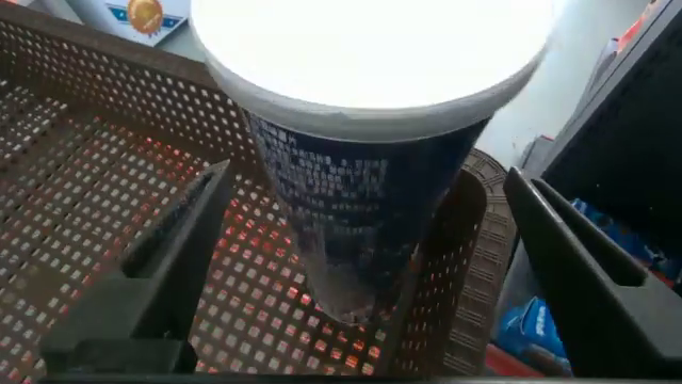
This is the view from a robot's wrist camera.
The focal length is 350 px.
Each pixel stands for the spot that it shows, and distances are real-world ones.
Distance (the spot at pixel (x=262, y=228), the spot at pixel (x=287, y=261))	3.5 centimetres
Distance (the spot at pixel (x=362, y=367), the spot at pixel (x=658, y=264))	44.7 centimetres
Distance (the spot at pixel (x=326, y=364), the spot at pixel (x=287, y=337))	3.3 centimetres
